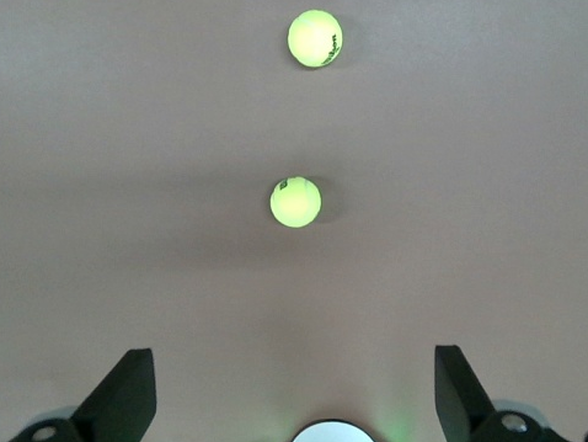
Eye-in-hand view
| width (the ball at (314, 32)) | 0.065 meters |
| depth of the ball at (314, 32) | 0.570 meters |
